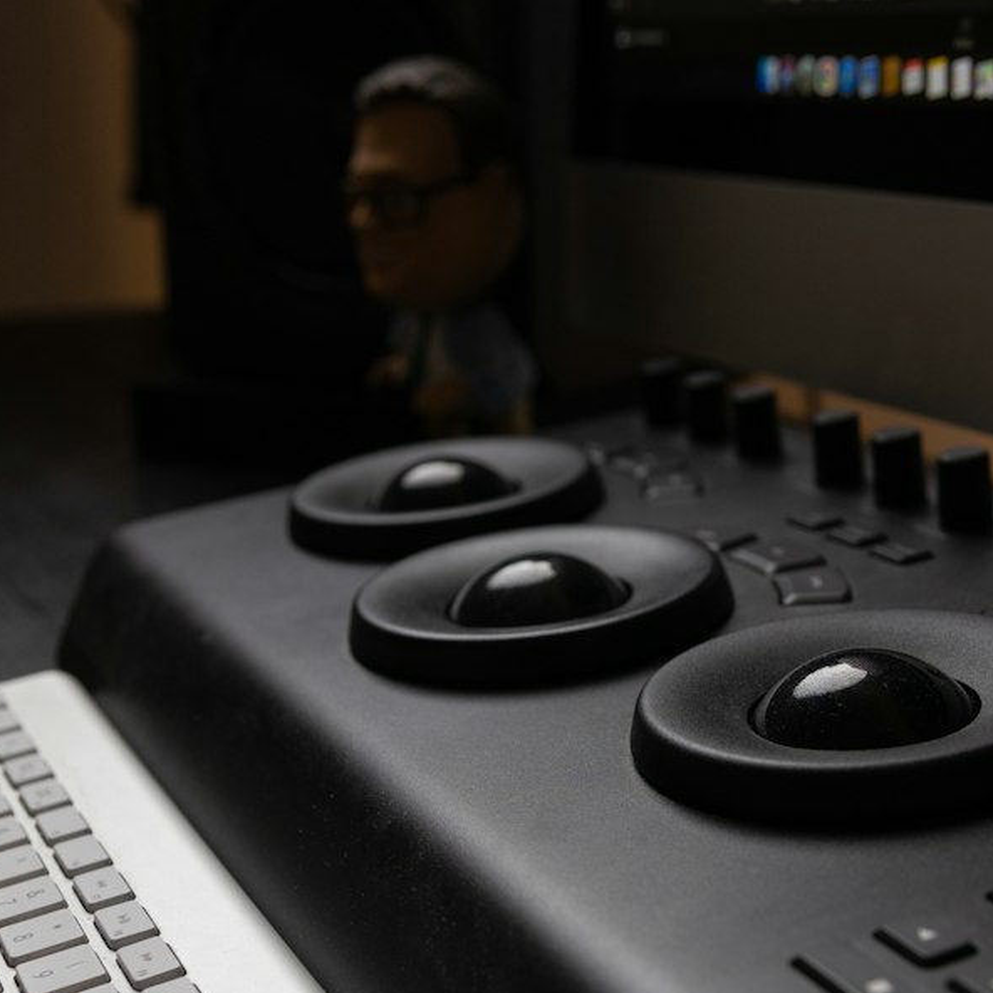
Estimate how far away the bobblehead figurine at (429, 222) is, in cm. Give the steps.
Opposite edges: (424, 56), (450, 436)
Real size ≈ 18.1 cm
Size in the image = sqrt((450 - 424)^2 + (436 - 56)^2) = 381 px
Focal length ≈ 1750 px
Depth = focal length * real size / size in the image = 1750 * 18.1 / 381 = 83.1 cm
